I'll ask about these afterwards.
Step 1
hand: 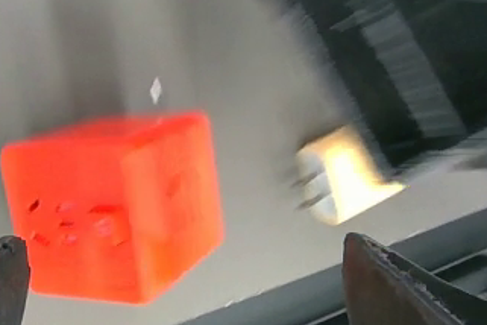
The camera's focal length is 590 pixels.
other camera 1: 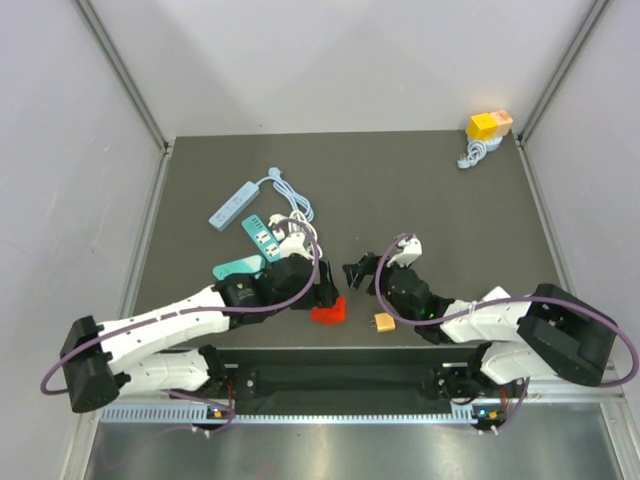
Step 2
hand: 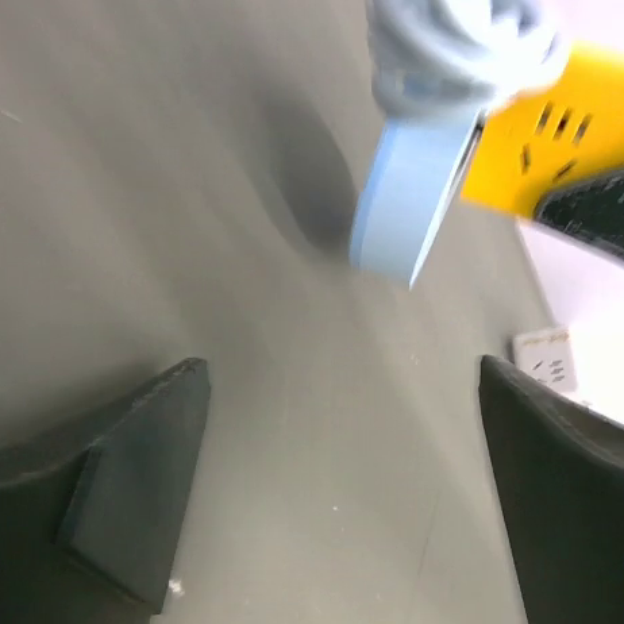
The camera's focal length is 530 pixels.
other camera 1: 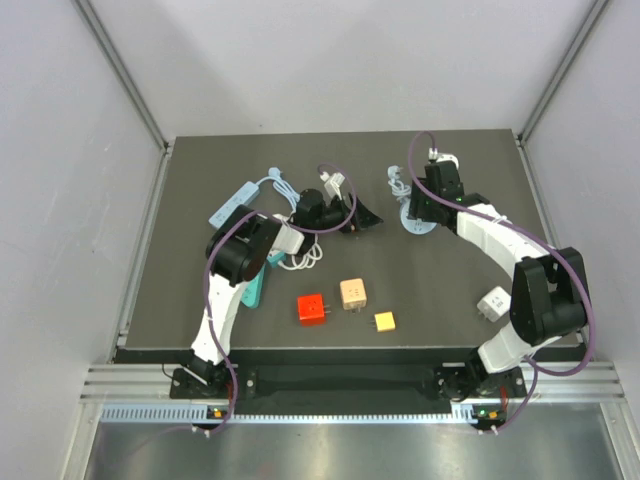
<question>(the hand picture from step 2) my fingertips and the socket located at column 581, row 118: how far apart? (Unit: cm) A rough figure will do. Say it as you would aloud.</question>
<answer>eleven centimetres</answer>
